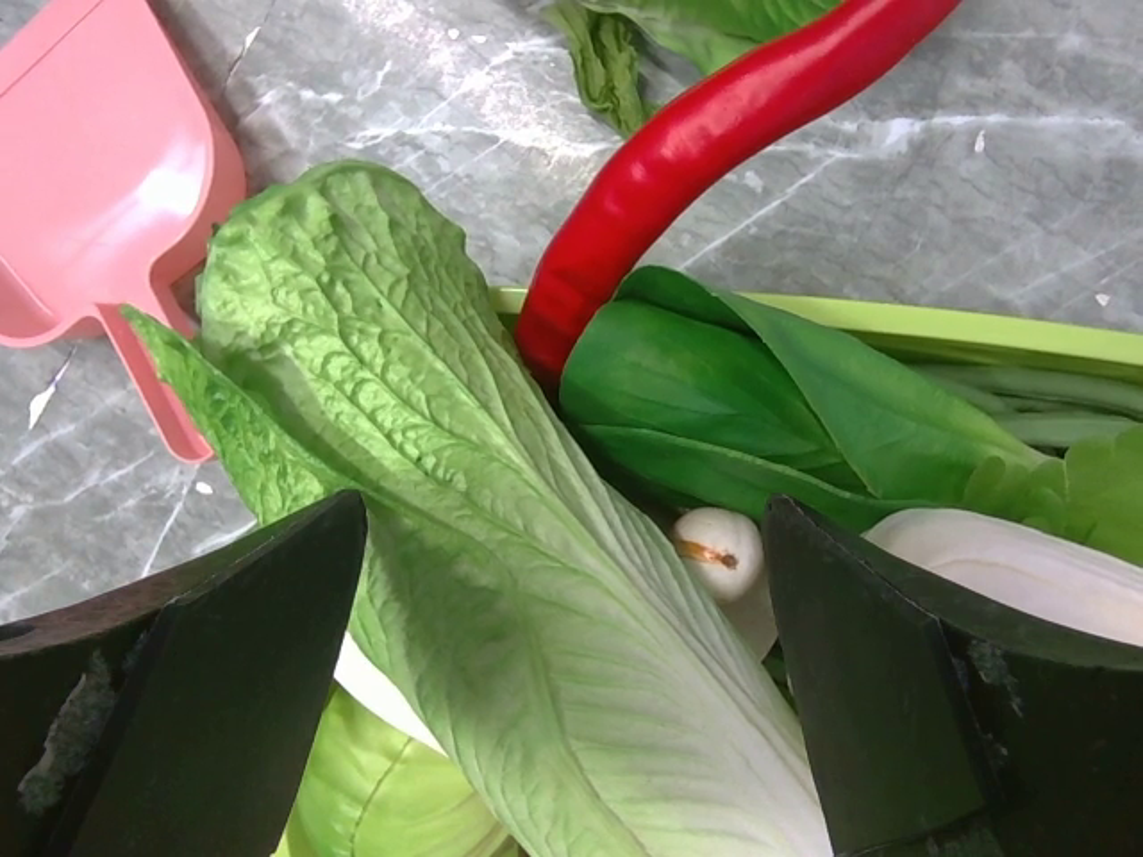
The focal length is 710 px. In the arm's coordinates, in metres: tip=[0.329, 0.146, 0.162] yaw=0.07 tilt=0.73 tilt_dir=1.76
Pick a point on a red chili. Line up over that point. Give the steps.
Red chili: at (808, 72)
Going straight down, the gripper lands at: (568, 497)
Error right in the picture ≈ 0.050 m
Error up in the picture ≈ 0.090 m
Picture right, in the arm's axes = (cos(yaw), sin(yaw)) = (cos(0.07), sin(0.07)) = (0.998, 0.070)
Picture up, in the arm's axes = (-sin(yaw), cos(yaw)) = (-0.070, 0.998)
Move = error right · picture right + error up · picture up = 0.050 · (0.998, 0.070) + 0.090 · (-0.070, 0.998) = (0.044, 0.093) m
Goal = tip + move = (0.329, 0.146) + (0.044, 0.093) = (0.373, 0.239) m
Distance to move = √(0.044² + 0.093²) = 0.103 m
Lined up before moving (within 0.02 m)? 0.103 ≥ 0.02, so no
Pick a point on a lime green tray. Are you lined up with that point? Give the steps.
Lime green tray: at (915, 334)
Going straight down, the gripper lands at: (568, 497)
Error right in the picture ≈ 0.093 m
Error up in the picture ≈ 0.036 m
Picture right, in the arm's axes = (cos(yaw), sin(yaw)) = (cos(0.07), sin(0.07)) = (0.998, 0.070)
Picture up, in the arm's axes = (-sin(yaw), cos(yaw)) = (-0.070, 0.998)
Move = error right · picture right + error up · picture up = 0.093 · (0.998, 0.070) + 0.036 · (-0.070, 0.998) = (0.090, 0.042) m
Goal = tip + move = (0.329, 0.146) + (0.090, 0.042) = (0.419, 0.188) m
Distance to move = √(0.090² + 0.042²) = 0.099 m
Lined up (within 0.02 m)? 0.099 ≥ 0.02, so no
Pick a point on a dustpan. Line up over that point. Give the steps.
Dustpan: at (120, 161)
Going straight down, the gripper lands at: (568, 497)
Error right in the picture ≈ -0.213 m
Error up in the picture ≈ 0.109 m
Picture right, in the arm's axes = (cos(yaw), sin(yaw)) = (cos(0.07), sin(0.07)) = (0.998, 0.070)
Picture up, in the arm's axes = (-sin(yaw), cos(yaw)) = (-0.070, 0.998)
Move = error right · picture right + error up · picture up = -0.213 · (0.998, 0.070) + 0.109 · (-0.070, 0.998) = (-0.220, 0.094) m
Goal = tip + move = (0.329, 0.146) + (-0.220, 0.094) = (0.109, 0.240) m
Distance to move = √((-0.220)² + 0.094²) = 0.239 m
Lined up before moving (within 0.02 m)? 0.239 ≥ 0.02, so no
